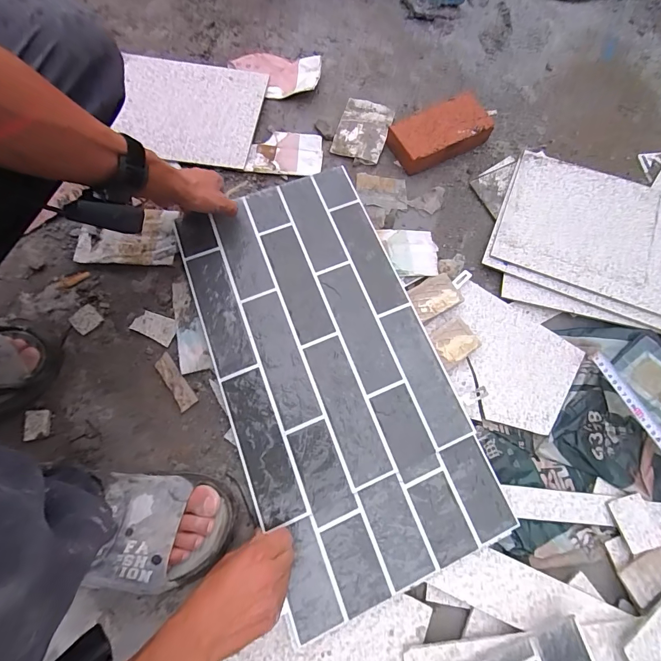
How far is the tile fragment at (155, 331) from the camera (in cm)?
58.9
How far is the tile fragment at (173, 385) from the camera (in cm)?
56.5
